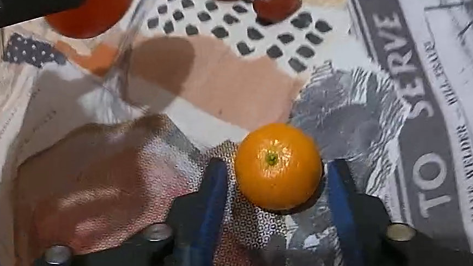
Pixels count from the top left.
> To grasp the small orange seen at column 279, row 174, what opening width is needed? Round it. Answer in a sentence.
The small orange seen at column 279, row 174 measures 0.03 meters across.
